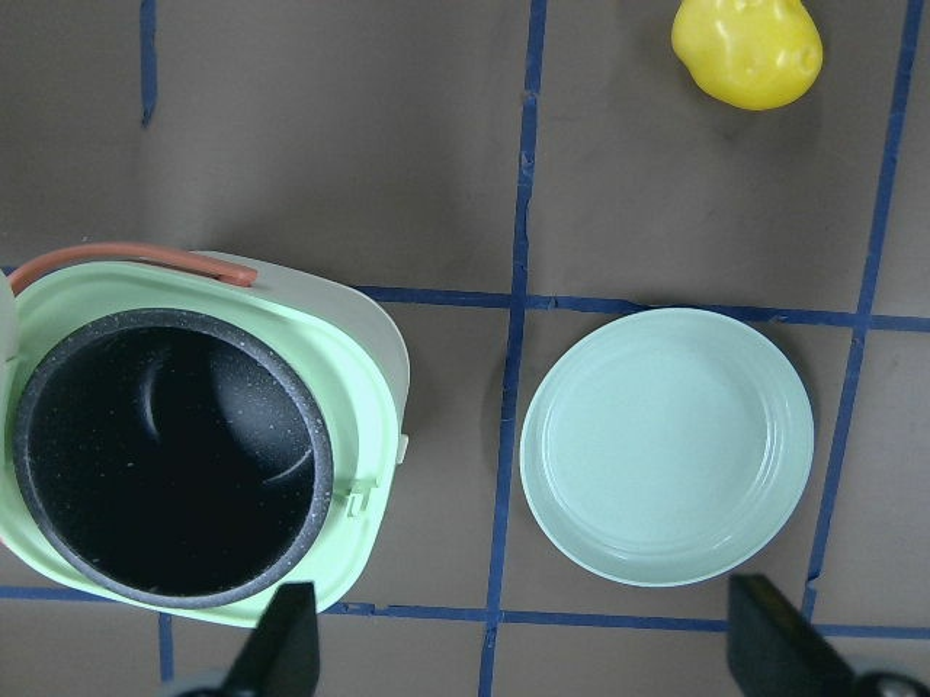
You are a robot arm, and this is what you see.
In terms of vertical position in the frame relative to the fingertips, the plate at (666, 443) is further up.
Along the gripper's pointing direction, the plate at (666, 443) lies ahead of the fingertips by 12 inches.
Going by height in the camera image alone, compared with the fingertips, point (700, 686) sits lower.
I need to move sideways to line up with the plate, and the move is 5 inches right.
